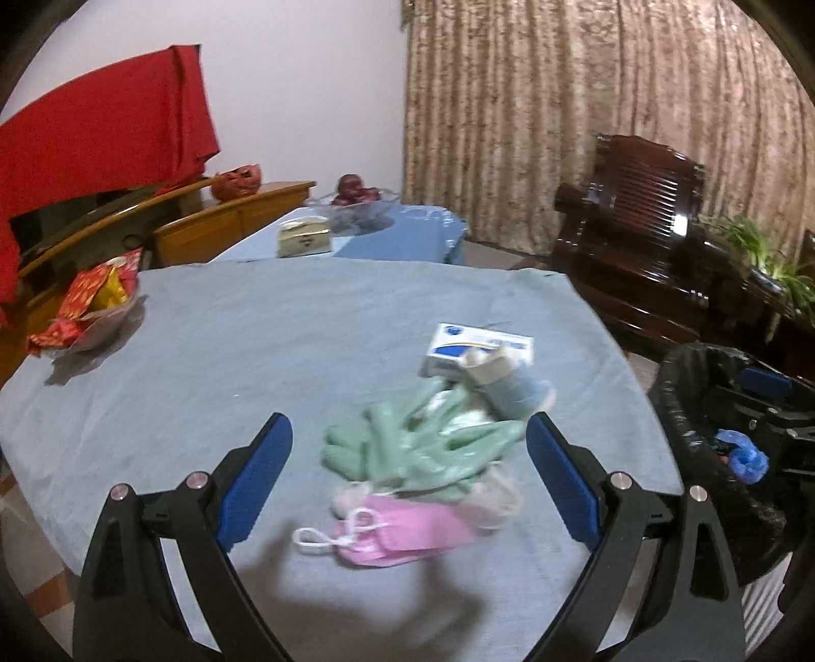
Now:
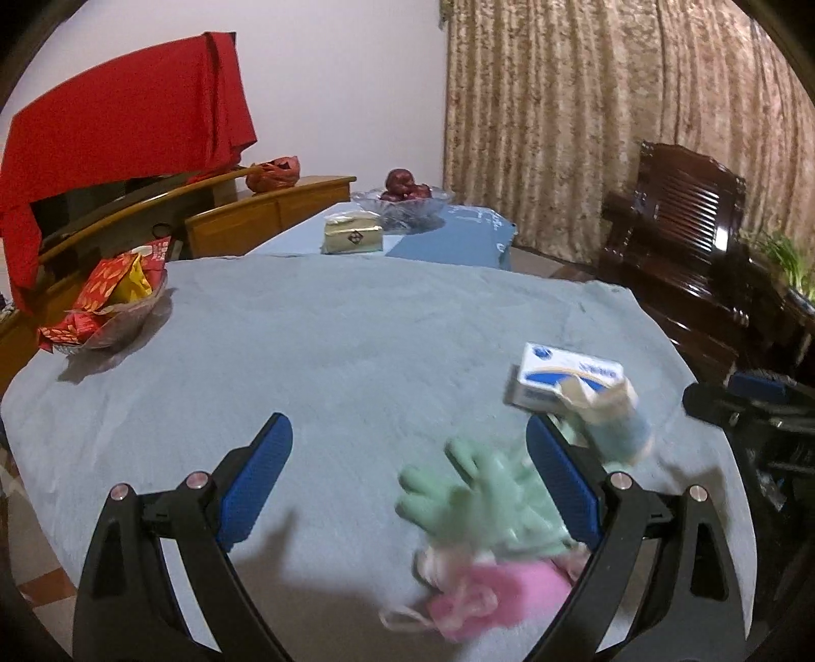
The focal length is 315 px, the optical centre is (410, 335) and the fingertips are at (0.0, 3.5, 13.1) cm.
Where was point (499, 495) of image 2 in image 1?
[389, 440]
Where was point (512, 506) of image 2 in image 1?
[401, 450]
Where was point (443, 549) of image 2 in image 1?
[350, 488]
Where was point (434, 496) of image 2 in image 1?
[351, 449]
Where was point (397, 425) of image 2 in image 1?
[327, 396]
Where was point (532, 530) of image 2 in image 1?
[422, 471]
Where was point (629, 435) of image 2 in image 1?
[518, 394]
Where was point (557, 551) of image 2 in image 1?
[457, 496]
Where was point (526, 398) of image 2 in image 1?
[436, 370]
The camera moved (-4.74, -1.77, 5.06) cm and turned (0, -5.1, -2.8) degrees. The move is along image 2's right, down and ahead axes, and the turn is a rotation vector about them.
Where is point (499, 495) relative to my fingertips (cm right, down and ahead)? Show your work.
Match in image 1: (389, 440)
Lens distortion: too large to triangulate
Depth ≈ 14.8 cm
Right of the camera ≈ 4.8 cm
Down from the camera ≈ 8.6 cm
Offset = (right, down, depth) - fingertips = (4.8, 8.6, 14.8) - (0.0, 3.5, 13.1) = (4.8, 5.1, 1.7) cm
Between the fingers? no
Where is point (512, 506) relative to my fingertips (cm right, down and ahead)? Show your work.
Match in image 1: (401, 450)
Lens distortion: too large to triangulate
Depth ≈ 14.4 cm
Right of the camera ≈ 5.5 cm
Down from the camera ≈ 9.2 cm
Offset = (right, down, depth) - fingertips = (5.5, 9.2, 14.4) - (0.0, 3.5, 13.1) = (5.5, 5.7, 1.3) cm
Between the fingers? no
